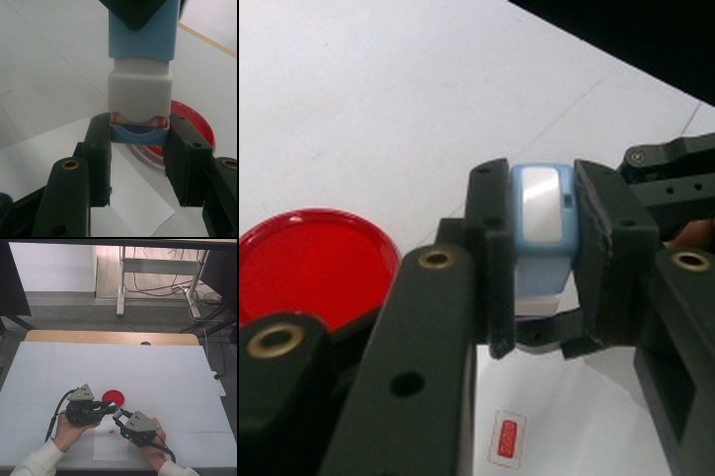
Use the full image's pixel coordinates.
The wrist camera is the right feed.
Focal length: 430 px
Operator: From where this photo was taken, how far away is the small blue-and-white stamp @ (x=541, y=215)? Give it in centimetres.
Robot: 10.2 centimetres from the camera.
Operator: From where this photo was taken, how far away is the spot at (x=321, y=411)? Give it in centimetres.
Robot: 6.3 centimetres from the camera.
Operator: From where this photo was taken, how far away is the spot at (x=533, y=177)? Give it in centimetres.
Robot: 10.7 centimetres from the camera.
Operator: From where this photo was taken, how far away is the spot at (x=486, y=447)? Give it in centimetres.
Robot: 18.0 centimetres from the camera.
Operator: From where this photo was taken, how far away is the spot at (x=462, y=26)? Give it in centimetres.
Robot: 41.3 centimetres from the camera.
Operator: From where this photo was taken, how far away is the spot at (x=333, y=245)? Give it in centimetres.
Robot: 21.3 centimetres from the camera.
